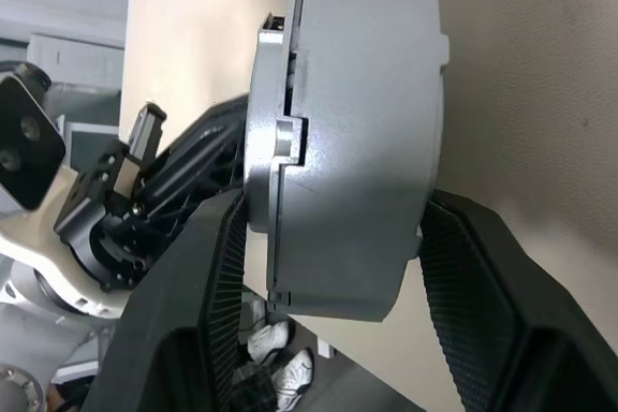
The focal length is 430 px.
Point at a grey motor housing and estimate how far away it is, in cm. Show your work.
Location: (344, 117)
Edge pixels: (247, 122), (439, 141)
Size in pixels = sqrt((439 - 247)**2 + (141 - 122)**2) = 193 px
Real size ~ 3.8 cm
Distance from the camera = focal length * real size / size in pixels = 430 * 3.8 / 193 = 8.5 cm
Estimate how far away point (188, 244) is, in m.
0.074
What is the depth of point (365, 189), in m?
0.081
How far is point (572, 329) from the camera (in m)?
0.060
